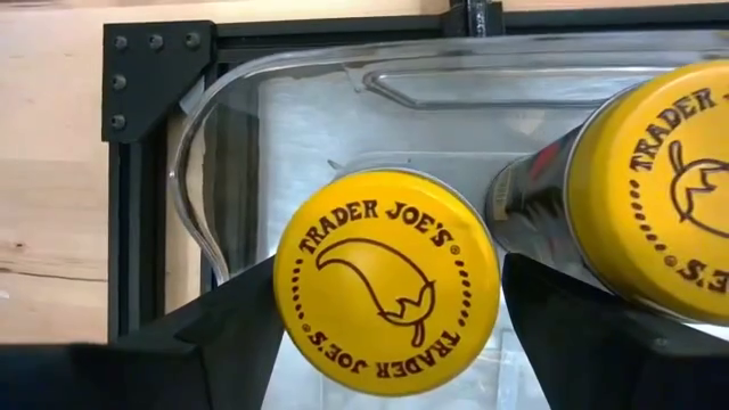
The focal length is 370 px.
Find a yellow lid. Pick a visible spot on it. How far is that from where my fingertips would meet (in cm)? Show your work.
Where the fingertips would meet: pixel (401, 273), depth ≈ 11.0 cm
Yellow lid: pixel (385, 271), depth ≈ 7.2 cm
Ahead = object depth − fingertip depth = 7.2 − 11.0 = -3.8 cm
Right of the fingertips ≈ -0.6 cm
Down from the fingertips ≈ -0.7 cm
Total distance = √(ahead² + right² + down²) = √((-3.8)² + (-0.6)² + (-0.7)²) = 3.9 cm
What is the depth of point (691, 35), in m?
0.161
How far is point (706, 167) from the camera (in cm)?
6.9
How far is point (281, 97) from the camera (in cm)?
19.8
